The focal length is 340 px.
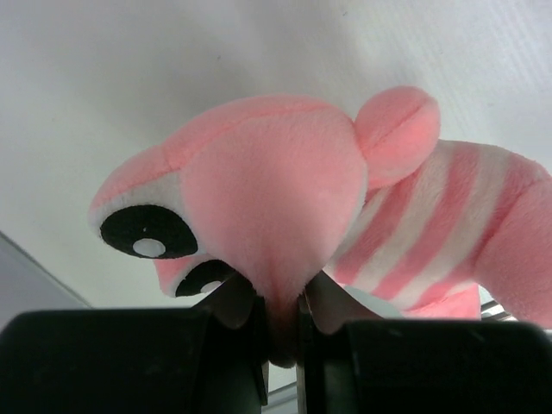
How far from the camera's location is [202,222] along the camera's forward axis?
93 mm

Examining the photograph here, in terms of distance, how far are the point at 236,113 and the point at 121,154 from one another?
0.672ft

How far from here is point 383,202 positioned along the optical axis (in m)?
0.118

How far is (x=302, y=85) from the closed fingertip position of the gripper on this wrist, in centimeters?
13.3

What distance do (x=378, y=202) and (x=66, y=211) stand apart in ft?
0.941

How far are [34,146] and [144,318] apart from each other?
0.306 m

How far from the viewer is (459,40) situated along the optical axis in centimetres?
21.1

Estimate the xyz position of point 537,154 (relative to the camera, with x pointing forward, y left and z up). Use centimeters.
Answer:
(24.1, -18.6, 3.8)

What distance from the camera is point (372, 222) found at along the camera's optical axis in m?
0.121

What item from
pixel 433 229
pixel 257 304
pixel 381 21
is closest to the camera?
pixel 257 304

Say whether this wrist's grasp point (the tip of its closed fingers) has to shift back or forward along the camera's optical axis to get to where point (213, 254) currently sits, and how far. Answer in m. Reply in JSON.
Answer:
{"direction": "back", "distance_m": 0.054}

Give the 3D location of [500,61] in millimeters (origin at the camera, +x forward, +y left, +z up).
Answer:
(215, -142, 94)

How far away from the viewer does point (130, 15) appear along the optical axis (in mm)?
220

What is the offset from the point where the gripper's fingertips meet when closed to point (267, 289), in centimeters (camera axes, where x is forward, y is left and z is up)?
(-5.7, 0.4, -0.3)

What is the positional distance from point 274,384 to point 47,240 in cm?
28.2

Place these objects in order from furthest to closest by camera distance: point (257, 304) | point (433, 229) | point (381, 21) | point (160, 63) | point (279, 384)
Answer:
point (279, 384) > point (160, 63) > point (381, 21) > point (433, 229) > point (257, 304)

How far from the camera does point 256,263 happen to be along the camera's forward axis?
0.297 feet

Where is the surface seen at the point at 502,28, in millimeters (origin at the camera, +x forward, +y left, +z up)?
(206, -138, 111)

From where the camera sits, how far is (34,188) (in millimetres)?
288

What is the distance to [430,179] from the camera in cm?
11.8

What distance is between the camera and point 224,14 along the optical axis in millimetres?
215

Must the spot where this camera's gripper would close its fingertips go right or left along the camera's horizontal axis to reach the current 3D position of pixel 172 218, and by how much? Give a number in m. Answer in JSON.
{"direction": "left", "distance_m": 0.033}

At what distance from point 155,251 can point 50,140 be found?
0.730ft

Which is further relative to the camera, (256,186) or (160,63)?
(160,63)

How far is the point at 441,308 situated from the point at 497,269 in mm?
33

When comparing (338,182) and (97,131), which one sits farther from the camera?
(97,131)

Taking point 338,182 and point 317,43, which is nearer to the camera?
point 338,182
